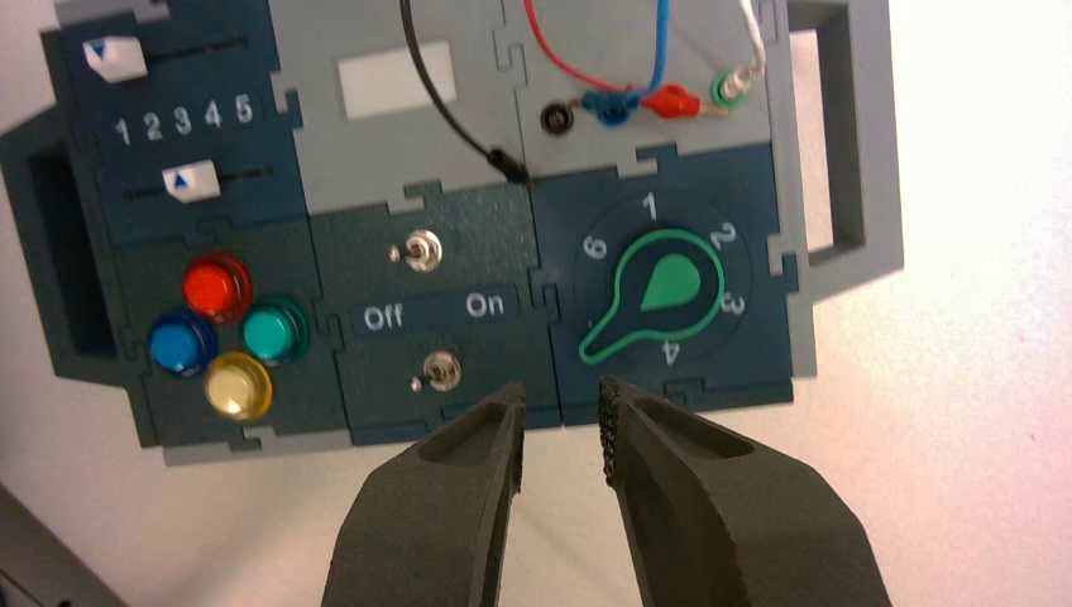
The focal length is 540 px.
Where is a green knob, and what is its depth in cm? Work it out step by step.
Position in the image: (664, 290)
Endpoints: (611, 285), (703, 329)
Size in the image = √((703 - 611)² + (329 - 285)²) = 102 px
True size ≈ 3.9 cm
Distance = focal length × true size / size in the image = 540 × 3.9 / 102 = 20.6 cm
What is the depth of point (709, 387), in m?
0.231
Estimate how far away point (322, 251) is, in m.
0.241
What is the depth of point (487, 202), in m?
0.231
